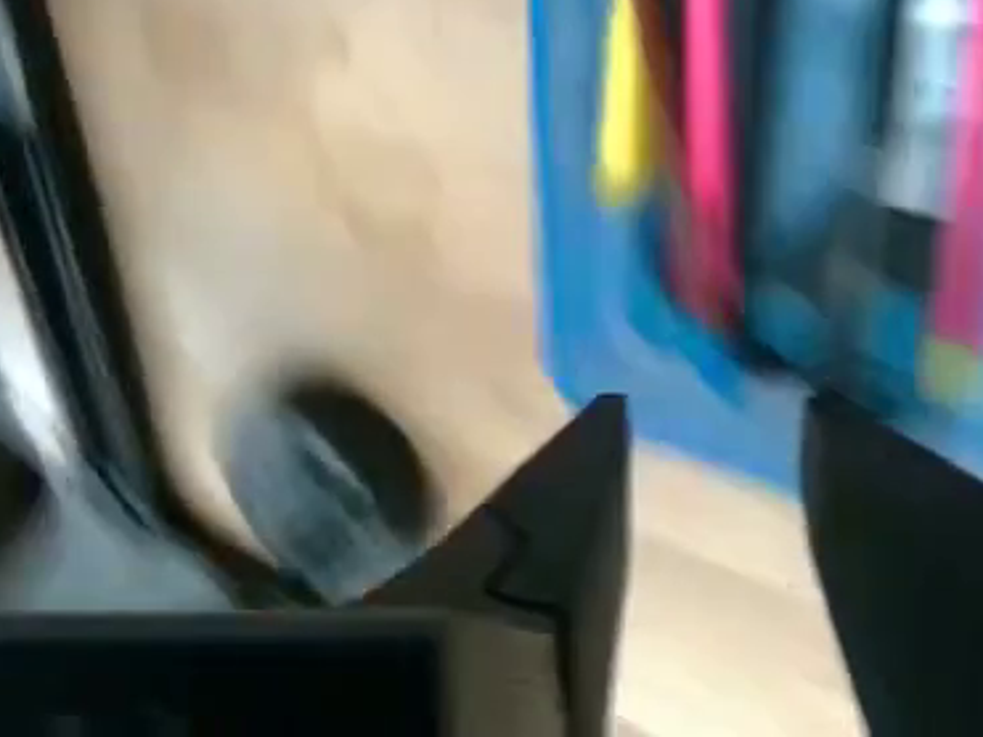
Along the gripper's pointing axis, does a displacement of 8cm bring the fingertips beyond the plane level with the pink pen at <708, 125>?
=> No
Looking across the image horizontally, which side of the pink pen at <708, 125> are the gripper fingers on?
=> Left
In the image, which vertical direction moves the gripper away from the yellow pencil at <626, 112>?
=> Down
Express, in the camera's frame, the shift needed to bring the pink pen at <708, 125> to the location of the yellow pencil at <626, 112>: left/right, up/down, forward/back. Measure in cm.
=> Left by 2.3cm, then up by 0.6cm, then forward by 1.4cm
